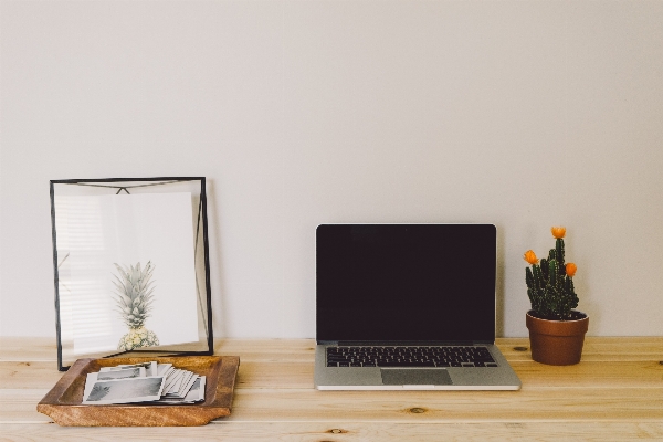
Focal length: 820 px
the laptop keyboard/the wooden tray at pixel (143, 413) farther from lens ... The laptop keyboard.
the laptop z distance from camera ... 4.7 feet.
distance from the laptop at pixel (407, 308) to the terracotta pot at pixel (556, 339) ... 0.8 feet.
distance from camera to pixel (386, 106) ... 4.8 feet.
sensor-to-terracotta pot distance ... 4.5 feet.
the framed photograph range from camera ... 4.8 feet.
pixel (368, 377) depth estimate ... 4.3 feet.
pixel (378, 233) z-depth ... 4.7 feet.
